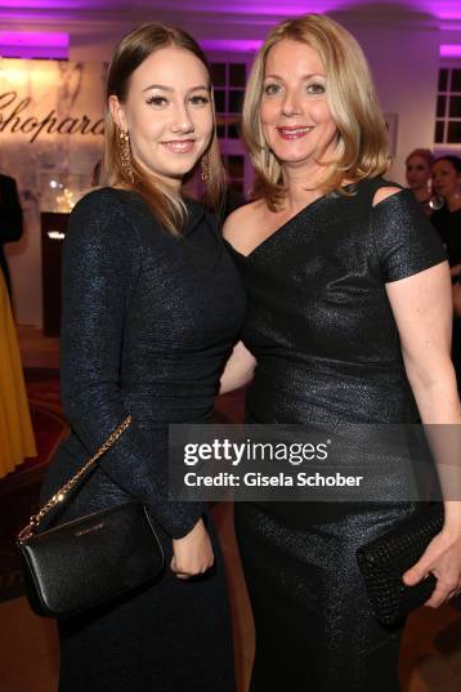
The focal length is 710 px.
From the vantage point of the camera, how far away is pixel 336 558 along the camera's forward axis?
1527mm

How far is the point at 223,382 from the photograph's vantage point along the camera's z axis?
70.3 inches

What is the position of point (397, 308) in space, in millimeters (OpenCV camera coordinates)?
(334, -75, 1425)

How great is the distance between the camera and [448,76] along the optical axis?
9.29m

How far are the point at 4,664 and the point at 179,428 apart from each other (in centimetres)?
153

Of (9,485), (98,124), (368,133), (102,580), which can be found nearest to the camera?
(102,580)

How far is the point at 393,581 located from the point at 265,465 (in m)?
0.38

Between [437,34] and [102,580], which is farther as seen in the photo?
[437,34]

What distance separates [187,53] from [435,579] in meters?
1.21

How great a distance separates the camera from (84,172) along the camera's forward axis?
8331 millimetres

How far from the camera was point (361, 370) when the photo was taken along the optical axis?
59.4 inches

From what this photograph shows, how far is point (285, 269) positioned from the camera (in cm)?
155

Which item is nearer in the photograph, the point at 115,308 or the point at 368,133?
the point at 115,308

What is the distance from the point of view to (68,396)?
134cm

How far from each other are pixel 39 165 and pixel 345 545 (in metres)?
7.75

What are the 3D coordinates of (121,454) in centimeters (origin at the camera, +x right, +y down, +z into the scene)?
(-20, 20, 132)

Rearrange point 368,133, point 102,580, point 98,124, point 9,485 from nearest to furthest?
point 102,580, point 368,133, point 9,485, point 98,124

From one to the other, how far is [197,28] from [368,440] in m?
8.06

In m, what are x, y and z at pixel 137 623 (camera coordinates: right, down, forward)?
(-0.19, 0.57, 1.49)

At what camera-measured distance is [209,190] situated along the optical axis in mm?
1778

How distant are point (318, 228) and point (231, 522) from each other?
243cm

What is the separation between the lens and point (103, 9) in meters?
8.24

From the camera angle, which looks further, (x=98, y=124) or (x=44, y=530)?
(x=98, y=124)
